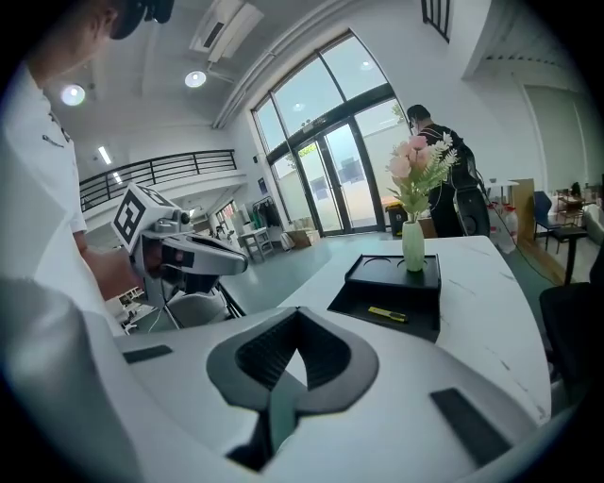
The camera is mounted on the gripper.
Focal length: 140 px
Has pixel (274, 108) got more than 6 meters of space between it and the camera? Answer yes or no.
No
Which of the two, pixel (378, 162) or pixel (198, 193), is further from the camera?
Pixel (198, 193)
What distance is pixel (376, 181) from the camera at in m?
2.56 meters
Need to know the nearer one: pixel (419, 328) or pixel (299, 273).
Pixel (419, 328)
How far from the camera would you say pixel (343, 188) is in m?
3.03 meters
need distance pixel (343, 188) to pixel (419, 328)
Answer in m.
3.18 meters
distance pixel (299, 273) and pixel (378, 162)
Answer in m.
2.59 meters
